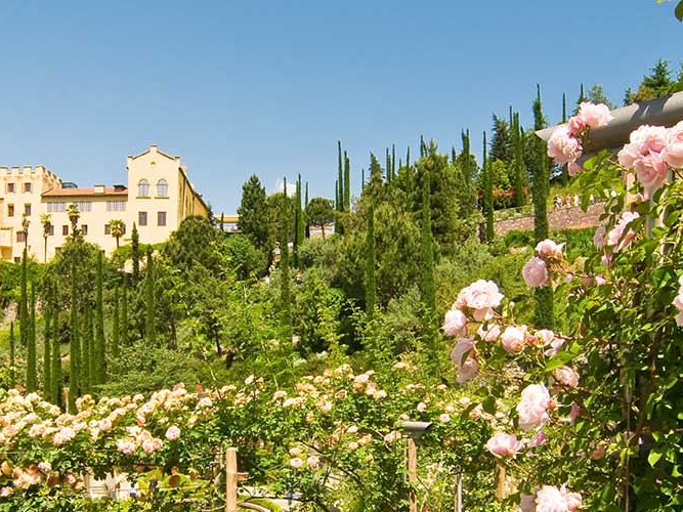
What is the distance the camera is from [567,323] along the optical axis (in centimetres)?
176

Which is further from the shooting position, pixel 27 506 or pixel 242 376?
pixel 242 376

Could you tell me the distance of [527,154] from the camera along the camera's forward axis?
35.7m

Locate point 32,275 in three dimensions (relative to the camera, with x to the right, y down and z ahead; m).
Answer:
(-13.79, 0.89, 32.98)

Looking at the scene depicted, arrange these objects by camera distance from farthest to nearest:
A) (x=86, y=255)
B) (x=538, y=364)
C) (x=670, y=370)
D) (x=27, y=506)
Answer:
(x=86, y=255)
(x=27, y=506)
(x=538, y=364)
(x=670, y=370)

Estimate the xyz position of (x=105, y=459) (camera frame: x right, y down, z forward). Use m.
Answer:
(-1.41, 1.22, 4.47)

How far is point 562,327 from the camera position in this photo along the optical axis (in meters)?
2.67

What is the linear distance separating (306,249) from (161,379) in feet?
41.1

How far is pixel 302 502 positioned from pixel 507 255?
17.1 meters

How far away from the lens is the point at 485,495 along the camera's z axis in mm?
4381

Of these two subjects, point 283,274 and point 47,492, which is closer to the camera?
point 47,492

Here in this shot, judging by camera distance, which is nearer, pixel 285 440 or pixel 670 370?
pixel 670 370

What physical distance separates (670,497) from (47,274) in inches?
1183

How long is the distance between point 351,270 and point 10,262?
2250 cm

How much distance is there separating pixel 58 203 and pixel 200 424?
39.7 meters

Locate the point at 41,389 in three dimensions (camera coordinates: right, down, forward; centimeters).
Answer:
(-868, 387, 2142)

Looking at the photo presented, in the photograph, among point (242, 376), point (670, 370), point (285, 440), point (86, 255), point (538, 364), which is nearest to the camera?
point (670, 370)

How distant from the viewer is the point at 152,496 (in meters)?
4.43

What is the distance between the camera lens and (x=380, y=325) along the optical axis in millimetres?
12763

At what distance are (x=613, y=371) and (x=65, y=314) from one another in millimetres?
28223

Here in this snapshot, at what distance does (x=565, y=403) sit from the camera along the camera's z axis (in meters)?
1.60

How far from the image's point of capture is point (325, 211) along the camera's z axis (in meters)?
42.8

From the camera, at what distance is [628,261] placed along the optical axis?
4.80 feet
